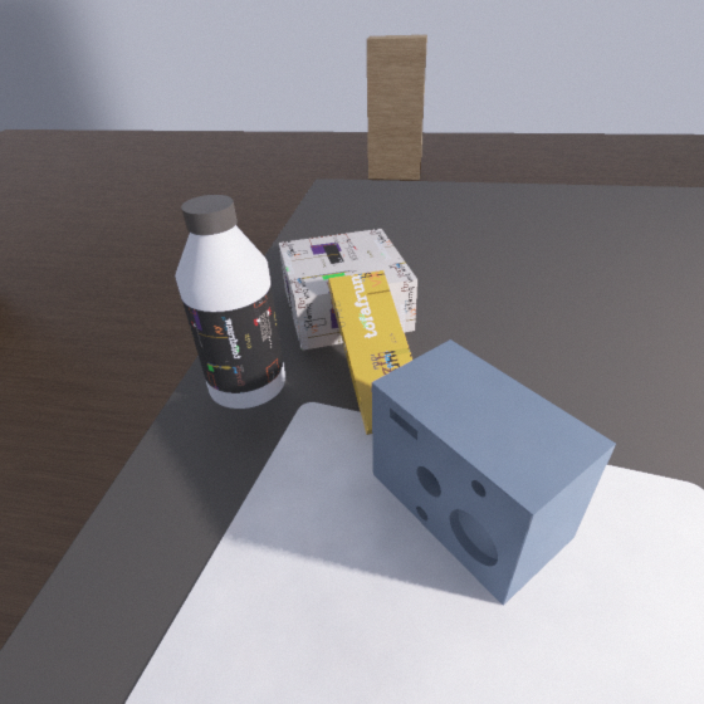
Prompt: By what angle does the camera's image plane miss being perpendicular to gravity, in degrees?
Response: approximately 52°

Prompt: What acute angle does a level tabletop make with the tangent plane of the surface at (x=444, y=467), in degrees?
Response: approximately 90°

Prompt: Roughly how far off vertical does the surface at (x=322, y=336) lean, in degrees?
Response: approximately 0°

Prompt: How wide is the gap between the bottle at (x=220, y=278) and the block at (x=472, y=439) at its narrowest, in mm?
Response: approximately 100 mm

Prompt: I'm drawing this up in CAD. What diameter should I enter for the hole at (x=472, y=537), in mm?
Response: approximately 30 mm

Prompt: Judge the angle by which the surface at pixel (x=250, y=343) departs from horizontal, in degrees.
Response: approximately 90°

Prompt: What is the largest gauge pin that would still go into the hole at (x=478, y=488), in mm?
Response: approximately 8 mm

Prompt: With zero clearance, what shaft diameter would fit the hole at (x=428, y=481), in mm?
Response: approximately 17 mm

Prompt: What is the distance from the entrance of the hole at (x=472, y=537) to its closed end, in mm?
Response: approximately 6 mm

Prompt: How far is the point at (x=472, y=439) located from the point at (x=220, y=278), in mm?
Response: approximately 171 mm

